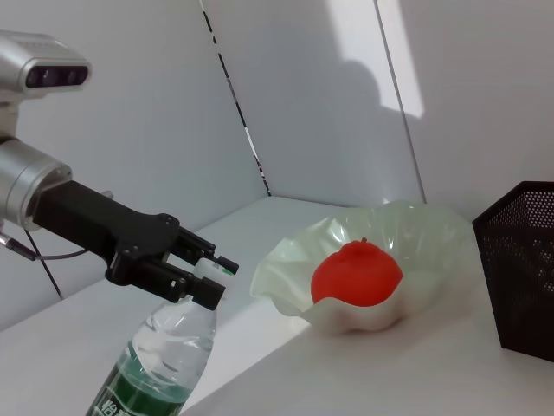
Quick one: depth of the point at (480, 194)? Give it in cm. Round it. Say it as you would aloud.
fifty-eight centimetres
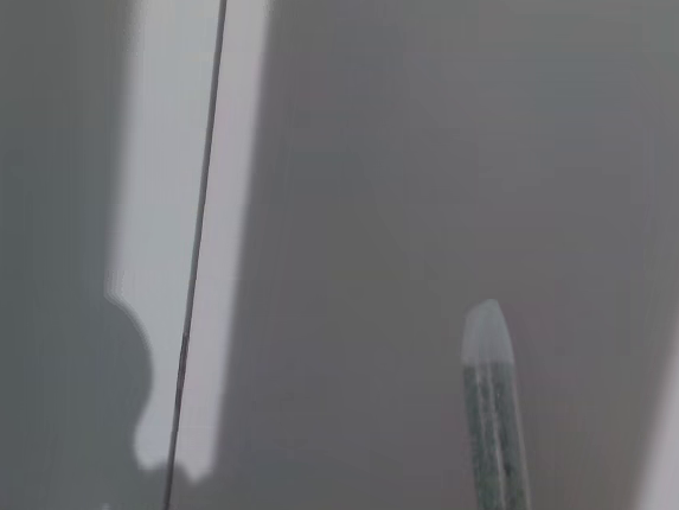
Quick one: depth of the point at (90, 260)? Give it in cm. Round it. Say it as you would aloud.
forty-seven centimetres
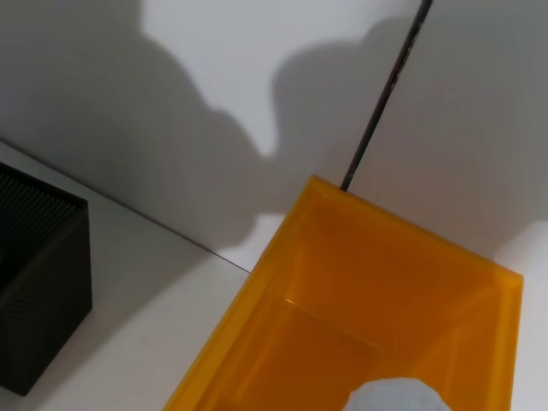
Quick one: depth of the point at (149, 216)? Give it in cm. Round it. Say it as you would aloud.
forty-two centimetres
